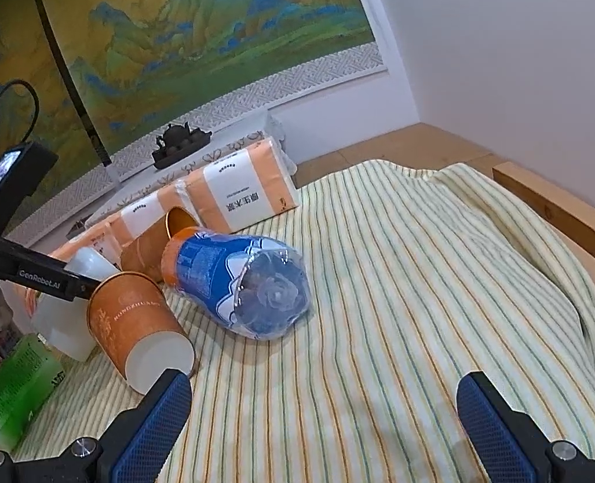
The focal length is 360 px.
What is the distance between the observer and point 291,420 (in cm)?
17.2

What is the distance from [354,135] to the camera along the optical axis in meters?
1.76

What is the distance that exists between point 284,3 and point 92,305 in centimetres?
169.3

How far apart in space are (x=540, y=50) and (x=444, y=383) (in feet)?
2.92

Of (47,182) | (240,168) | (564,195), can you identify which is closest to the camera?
(564,195)

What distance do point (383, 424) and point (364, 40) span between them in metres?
1.79

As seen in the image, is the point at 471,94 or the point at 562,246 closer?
the point at 562,246

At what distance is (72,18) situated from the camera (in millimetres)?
1314

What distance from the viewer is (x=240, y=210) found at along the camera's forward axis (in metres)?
0.41

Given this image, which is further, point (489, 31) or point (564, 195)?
point (489, 31)

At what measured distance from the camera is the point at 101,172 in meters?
1.71

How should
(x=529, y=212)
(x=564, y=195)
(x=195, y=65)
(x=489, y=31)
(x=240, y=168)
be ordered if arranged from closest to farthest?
(x=529, y=212)
(x=564, y=195)
(x=240, y=168)
(x=489, y=31)
(x=195, y=65)

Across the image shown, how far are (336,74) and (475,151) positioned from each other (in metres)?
0.81

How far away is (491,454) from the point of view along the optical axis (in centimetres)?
7.3

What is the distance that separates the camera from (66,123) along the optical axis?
1562 millimetres

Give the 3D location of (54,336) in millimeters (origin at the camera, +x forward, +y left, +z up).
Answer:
(270, 231, -82)

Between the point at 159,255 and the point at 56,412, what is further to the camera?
the point at 159,255

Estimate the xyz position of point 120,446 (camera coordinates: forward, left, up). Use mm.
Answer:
(68, 44, -48)

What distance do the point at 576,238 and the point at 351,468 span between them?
27.3 centimetres

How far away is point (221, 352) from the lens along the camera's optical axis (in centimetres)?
24.4

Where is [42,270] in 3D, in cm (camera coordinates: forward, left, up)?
(21.4, 19.0, -1.7)

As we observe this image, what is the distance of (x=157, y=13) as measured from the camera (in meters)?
1.39

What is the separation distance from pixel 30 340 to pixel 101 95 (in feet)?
5.60
